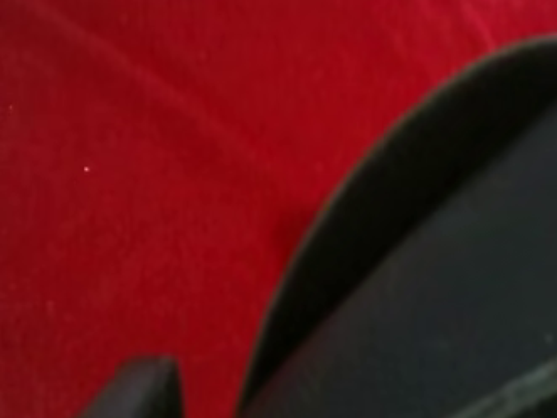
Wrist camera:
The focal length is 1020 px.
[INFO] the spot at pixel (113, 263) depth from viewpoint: 34 centimetres
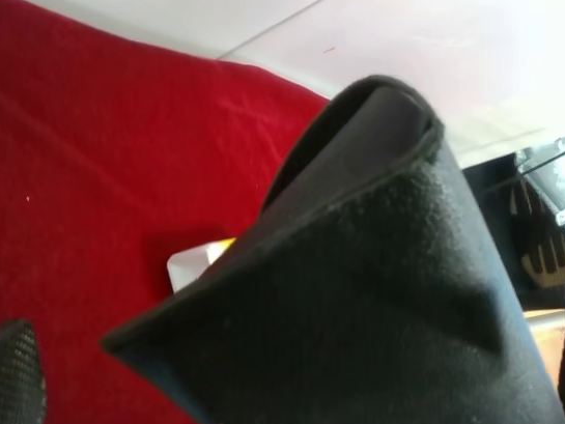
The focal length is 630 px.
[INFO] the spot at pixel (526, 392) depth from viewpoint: 13 centimetres
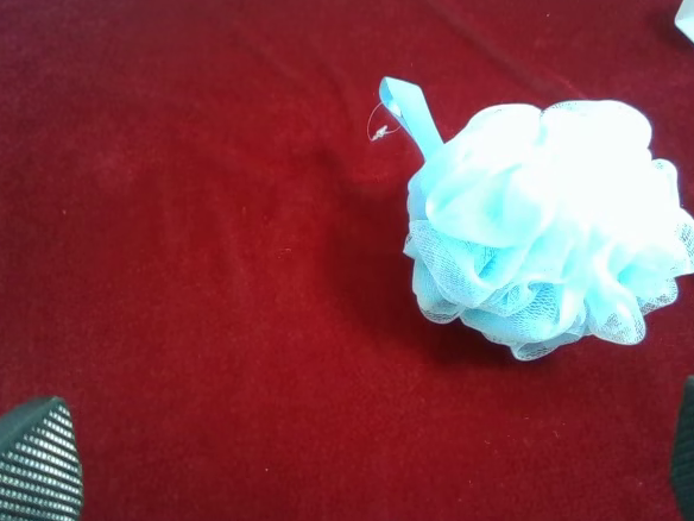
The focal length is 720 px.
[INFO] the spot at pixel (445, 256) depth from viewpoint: 35 centimetres
